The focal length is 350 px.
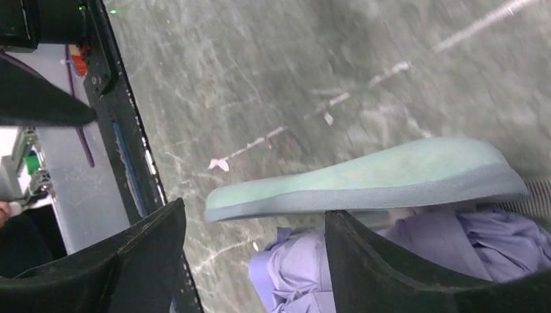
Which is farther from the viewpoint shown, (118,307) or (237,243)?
(237,243)

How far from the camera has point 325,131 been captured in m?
0.240

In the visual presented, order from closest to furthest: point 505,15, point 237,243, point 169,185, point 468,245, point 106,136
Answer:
point 468,245 → point 505,15 → point 237,243 → point 169,185 → point 106,136

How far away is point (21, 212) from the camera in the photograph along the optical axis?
964 millimetres

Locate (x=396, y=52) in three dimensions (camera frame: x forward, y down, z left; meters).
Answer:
(0.198, -0.058, -0.067)

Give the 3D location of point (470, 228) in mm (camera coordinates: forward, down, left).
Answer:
(145, 30, -81)

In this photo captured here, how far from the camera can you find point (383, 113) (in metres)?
0.210

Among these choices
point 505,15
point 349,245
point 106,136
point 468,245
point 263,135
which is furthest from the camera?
point 106,136

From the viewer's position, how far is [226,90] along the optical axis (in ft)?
0.998

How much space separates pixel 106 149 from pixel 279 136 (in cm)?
34.5

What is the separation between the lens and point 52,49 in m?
0.578

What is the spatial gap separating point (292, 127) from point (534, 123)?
0.145 m

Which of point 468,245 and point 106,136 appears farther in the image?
point 106,136

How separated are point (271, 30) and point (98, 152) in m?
0.397

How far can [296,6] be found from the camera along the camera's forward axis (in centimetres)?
23.8

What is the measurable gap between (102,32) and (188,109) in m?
0.198

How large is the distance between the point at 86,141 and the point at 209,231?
32.4 cm

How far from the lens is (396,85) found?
20.1 centimetres

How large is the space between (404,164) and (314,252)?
0.091m

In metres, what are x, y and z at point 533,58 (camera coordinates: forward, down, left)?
(0.157, -0.043, -0.114)

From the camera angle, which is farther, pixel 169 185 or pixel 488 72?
pixel 169 185

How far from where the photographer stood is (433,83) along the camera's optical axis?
18.8 centimetres

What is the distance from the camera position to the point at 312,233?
221 millimetres
